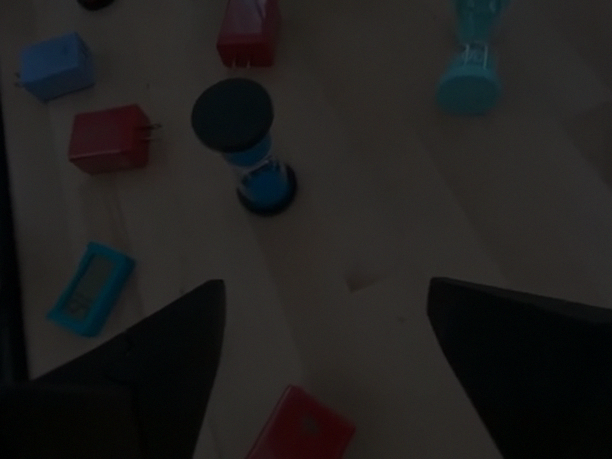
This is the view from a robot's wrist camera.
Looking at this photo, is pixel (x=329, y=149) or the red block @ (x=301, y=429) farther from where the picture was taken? Pixel (x=329, y=149).
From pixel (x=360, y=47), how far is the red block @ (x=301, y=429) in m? 0.296 m.
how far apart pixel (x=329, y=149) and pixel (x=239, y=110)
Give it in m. 0.112 m.
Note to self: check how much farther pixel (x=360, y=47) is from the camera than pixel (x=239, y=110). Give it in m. 0.128 m.
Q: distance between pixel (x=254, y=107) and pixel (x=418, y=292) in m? 0.156 m.
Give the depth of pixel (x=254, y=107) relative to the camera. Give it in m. 0.224 m.
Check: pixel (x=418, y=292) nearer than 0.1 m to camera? No.
